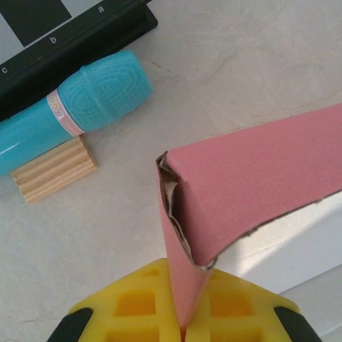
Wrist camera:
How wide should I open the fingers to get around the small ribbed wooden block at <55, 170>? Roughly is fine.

3 centimeters

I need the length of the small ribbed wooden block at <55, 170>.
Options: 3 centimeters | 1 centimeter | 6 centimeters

6 centimeters

